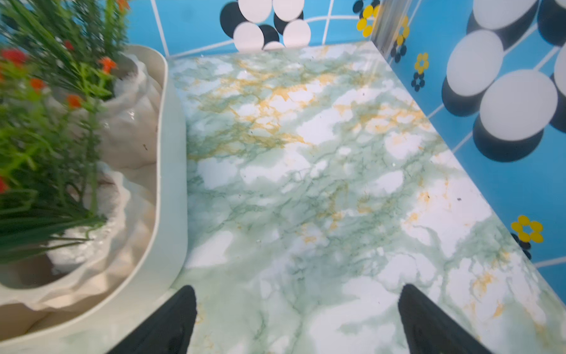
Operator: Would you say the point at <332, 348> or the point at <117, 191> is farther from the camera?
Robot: The point at <332, 348>
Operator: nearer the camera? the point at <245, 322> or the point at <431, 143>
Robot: The point at <245, 322>
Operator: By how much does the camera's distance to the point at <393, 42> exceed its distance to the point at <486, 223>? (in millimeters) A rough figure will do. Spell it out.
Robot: Two hundred ten millimetres
